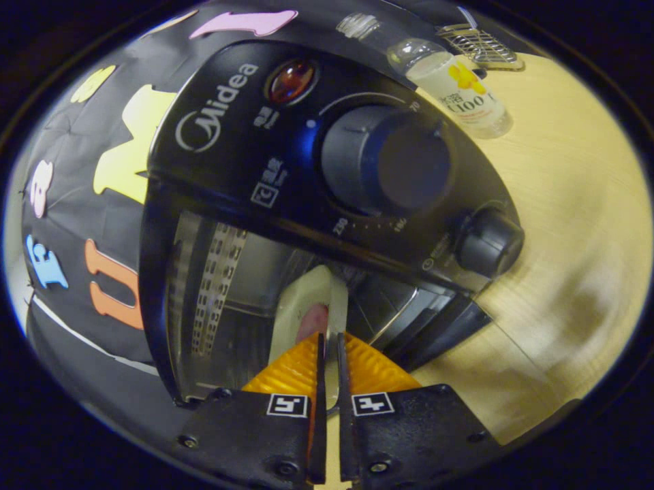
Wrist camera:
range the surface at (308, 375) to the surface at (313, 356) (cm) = 1.9
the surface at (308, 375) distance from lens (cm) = 8.9
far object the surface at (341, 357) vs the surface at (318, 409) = surface at (341, 357)
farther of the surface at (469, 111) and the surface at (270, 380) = surface at (469, 111)
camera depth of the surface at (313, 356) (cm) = 10.8
